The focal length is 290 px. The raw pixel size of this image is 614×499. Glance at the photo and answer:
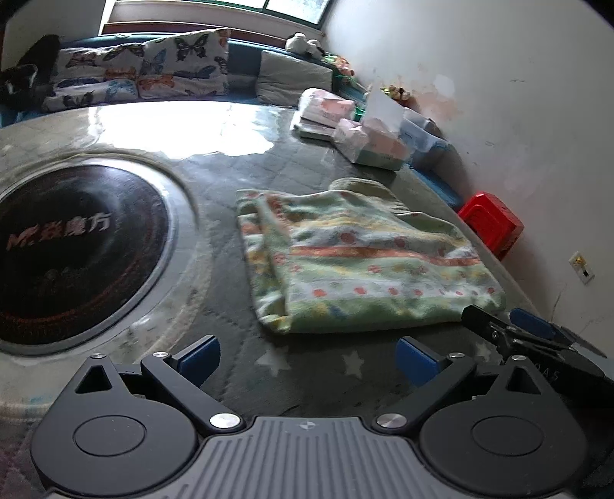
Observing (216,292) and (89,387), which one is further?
(216,292)

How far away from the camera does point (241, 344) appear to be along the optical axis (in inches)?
7.31

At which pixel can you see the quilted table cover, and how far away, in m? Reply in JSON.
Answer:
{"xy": [299, 180], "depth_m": 0.364}

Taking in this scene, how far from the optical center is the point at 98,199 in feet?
0.723

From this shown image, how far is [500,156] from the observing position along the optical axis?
4.393 ft

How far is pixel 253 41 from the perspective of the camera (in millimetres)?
1755

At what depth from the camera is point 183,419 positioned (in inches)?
2.25

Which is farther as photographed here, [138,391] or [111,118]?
[111,118]

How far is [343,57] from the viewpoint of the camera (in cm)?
214.4

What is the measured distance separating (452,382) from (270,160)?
1.209ft

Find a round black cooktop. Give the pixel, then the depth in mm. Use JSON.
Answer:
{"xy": [73, 245], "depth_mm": 180}

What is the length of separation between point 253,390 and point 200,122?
421 mm

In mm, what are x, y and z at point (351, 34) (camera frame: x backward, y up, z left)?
(-1993, 2204, -399)

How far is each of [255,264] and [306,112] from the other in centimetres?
48.5

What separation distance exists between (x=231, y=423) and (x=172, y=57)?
1936 millimetres

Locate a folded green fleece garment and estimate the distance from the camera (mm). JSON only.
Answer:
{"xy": [365, 268], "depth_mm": 251}

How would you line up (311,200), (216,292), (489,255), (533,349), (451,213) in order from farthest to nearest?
(451,213)
(489,255)
(311,200)
(216,292)
(533,349)

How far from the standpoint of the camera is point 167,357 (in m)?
0.094

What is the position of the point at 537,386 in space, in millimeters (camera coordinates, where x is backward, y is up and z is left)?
(-64, -37, -73)

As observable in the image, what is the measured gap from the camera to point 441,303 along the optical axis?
0.256 m
